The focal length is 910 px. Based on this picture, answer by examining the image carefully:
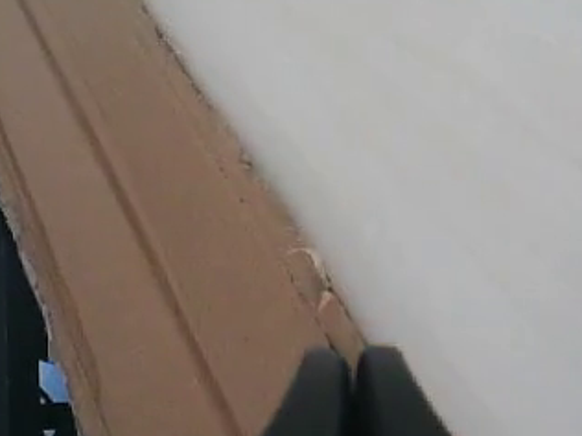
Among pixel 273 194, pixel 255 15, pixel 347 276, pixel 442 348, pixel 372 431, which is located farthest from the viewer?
pixel 255 15

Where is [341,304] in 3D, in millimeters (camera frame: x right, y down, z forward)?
(22, 37, 393)

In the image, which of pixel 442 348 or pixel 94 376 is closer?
pixel 442 348

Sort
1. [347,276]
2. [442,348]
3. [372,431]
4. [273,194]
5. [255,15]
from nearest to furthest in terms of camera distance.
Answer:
[372,431] → [442,348] → [347,276] → [273,194] → [255,15]

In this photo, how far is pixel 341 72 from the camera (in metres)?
0.444

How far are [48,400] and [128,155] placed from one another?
0.136m

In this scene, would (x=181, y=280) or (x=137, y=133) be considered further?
(x=137, y=133)

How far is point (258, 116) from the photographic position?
18.51 inches

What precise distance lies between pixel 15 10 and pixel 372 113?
0.339m

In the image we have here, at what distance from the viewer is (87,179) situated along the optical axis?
524mm

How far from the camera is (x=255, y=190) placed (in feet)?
1.467

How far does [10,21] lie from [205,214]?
0.271m

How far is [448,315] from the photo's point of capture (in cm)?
35.9

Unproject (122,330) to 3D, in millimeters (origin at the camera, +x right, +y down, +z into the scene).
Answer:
(-82, 55, 457)

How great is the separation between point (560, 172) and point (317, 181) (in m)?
0.122

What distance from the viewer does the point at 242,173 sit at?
45.7cm

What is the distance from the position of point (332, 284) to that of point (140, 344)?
0.345 feet

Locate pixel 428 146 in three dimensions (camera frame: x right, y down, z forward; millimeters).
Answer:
(60, -32, 394)

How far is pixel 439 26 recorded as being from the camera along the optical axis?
41.5 cm

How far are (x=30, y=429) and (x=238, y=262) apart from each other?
145mm

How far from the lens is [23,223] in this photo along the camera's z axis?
522mm

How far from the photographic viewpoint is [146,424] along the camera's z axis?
0.423 m
